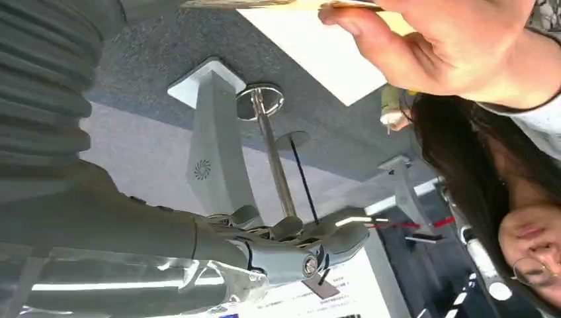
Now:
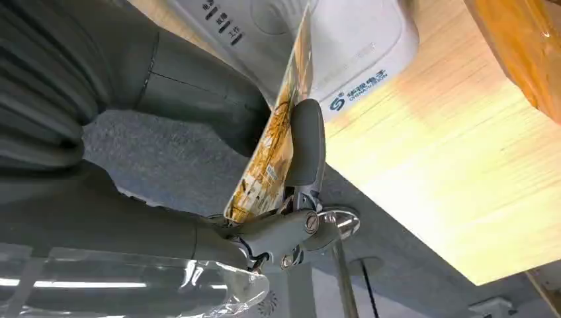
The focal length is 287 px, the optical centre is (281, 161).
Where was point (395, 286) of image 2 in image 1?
[320, 155]
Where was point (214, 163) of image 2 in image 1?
[123, 44]
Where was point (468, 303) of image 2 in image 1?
[378, 163]
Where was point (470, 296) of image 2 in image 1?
[380, 156]
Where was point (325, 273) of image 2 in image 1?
[255, 150]
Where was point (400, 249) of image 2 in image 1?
[321, 121]
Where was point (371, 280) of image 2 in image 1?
[299, 153]
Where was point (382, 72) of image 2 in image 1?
out of view
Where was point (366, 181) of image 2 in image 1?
out of view
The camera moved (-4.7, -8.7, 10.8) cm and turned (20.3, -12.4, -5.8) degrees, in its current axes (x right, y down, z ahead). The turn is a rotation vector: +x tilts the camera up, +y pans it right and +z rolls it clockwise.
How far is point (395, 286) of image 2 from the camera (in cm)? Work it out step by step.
Same point in image 1: (320, 155)
Lens distortion: small
Without the rotation = (320, 155) rotated by (-20.3, 12.4, 5.8) degrees = (386, 271)
Shift in y = 271 - 286 = -15 px
Pixels from centre = 271 - 161 = 110 px
Depth = (focal length * move down - pixels from centre * move ahead) / shift = (287 * (-8.7) - 110 * 10.8) / (-15) = (-2496.9 - 1188) / (-15) = -3684.9 / (-15) = 245.7 cm
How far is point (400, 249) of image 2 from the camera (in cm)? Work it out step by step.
Same point in image 1: (321, 121)
Lens distortion: small
Without the rotation = (321, 121) rotated by (-20.3, 12.4, 5.8) degrees = (388, 233)
Shift in y = 233 - 249 = -16 px
Pixels from centre = 233 - 161 = 72 px
Depth = (focal length * move down - pixels from centre * move ahead) / shift = (287 * (-8.7) - 72 * 10.8) / (-16) = (-2496.9 - 777.6) / (-16) = -3274.5 / (-16) = 204.7 cm
